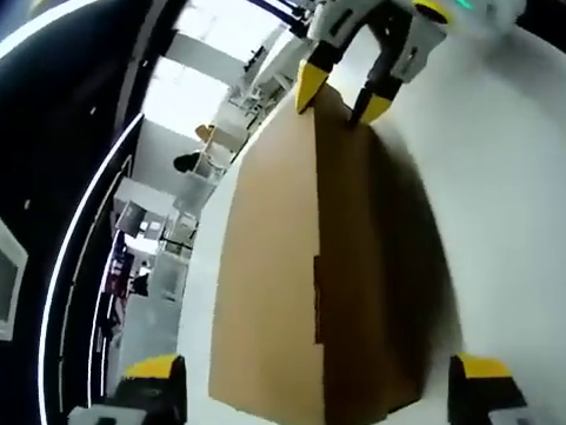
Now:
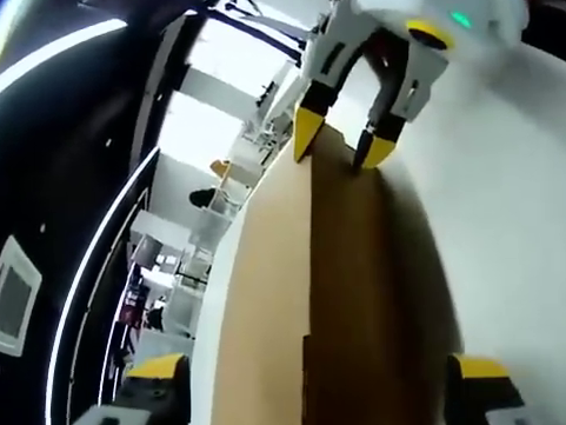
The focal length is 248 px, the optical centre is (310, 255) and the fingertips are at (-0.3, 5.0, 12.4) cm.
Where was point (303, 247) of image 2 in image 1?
[309, 194]
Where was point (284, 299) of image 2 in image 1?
[291, 247]
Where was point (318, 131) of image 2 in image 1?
[320, 87]
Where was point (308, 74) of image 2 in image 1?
[318, 34]
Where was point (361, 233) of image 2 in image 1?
[359, 182]
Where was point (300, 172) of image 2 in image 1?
[303, 123]
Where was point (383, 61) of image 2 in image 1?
[385, 30]
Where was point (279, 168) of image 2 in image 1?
[277, 123]
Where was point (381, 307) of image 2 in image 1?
[379, 250]
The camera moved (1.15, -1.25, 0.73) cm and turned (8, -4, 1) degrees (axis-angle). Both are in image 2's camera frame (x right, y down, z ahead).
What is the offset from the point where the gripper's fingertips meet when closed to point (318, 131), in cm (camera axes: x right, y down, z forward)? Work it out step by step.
Same point in image 1: (320, 87)
Lens distortion: large, but it mostly cancels out here
Corrected for the turn = (320, 87) rotated by (-8, 4, -1) degrees = (334, 133)
Shift in x = 334 − 318 = 16 px
Pixels from centre = 334 − 310 = 24 px
Depth = (focal length × move right − pixels from centre × move ahead) ÷ shift = (248 × 1.15 − 24 × 0.73) ÷ 16 = (285.2 − 17.52) ÷ 16 = 267.68 ÷ 16 = 16.7 cm
Right of the camera ≈ 0.6 cm
Down from the camera ≈ -9.1 cm
From the fingertips = (right, down, depth) − fingertips = (0.6, -9.1, 16.7) − (-0.3, 5.0, 12.4) = (0.9, -14.1, 4.3) cm
Is that point where the fingertips would close? no
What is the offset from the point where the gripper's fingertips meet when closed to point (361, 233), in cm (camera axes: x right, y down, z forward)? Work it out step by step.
Same point in image 1: (359, 182)
Lens distortion: too large to triangulate
Depth ≈ 17.7 cm
Right of the camera = (x − centre x) × depth ÷ focal length = (361 − 310) × 17.7 ÷ 248 = 3.6 cm
Down from the camera = (y − centre y) × depth ÷ focal length = (233 − 255) × 17.7 ÷ 248 = -1.6 cm
From the fingertips = (right, down, depth) − fingertips = (3.6, -1.6, 17.7) − (-0.3, 5.0, 12.4) = (3.9, -6.6, 5.3) cm
Is that point where the fingertips would close? no
